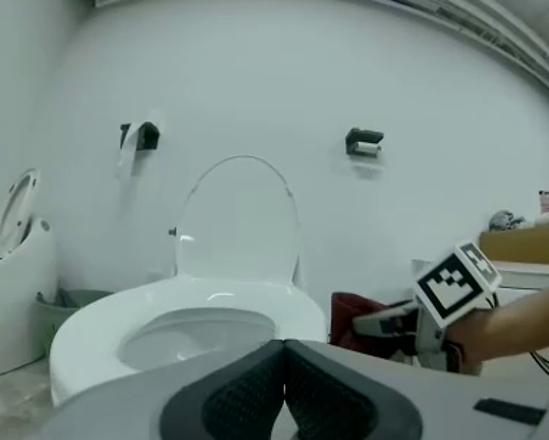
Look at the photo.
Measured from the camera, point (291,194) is 25.9 inches away.
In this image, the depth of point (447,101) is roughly 45.2 inches.
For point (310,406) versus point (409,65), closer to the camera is point (310,406).
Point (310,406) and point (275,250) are 20.7 inches apart.
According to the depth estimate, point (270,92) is 42.4 inches from the camera.
